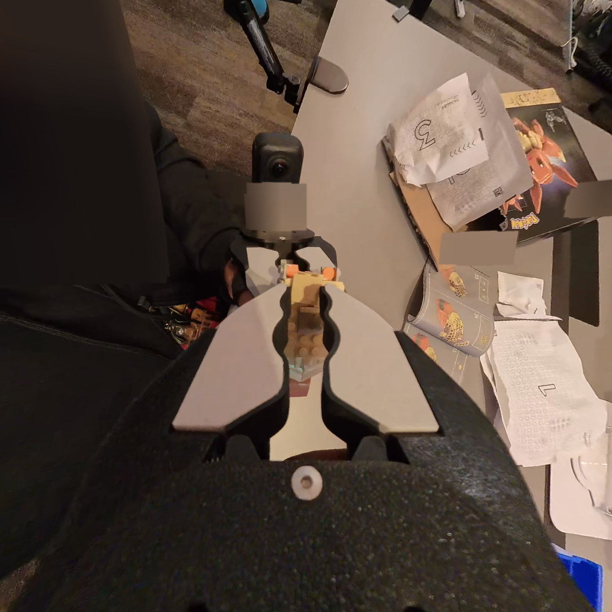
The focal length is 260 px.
> Which is at a greater distance from the camera, the booklet at pixel <453, 317> or the box at pixel <550, 159>?
box
> Measure how far the counter at pixel <357, 109> and the box at pixel <550, 159> are from each other. Measure in centimeters. A rough figure will do. Digits only.
35
> How much more distant than point <304, 437> is point <309, 53>, in centimeters? A rough figure will do. Digits only.
116
> distance from camera to the counter at pixel <357, 109>, in centimeters? A rough figure will do. Digits only.
47
> Find the distance between point <604, 531> and the camera. Measure in centimeters. A rough figure will do. Digits only.
43
> how far away is point <19, 459> from the camera in this shot
Measure in centimeters. A rough figure will do. Digits only.
18
> I'd like the distance from the camera to point <534, 153>. Measure in centimeters. A rough figure will do. Digits only.
45
> If you measured from the camera, would point <170, 81> or point <458, 52> be closer?
point <458, 52>
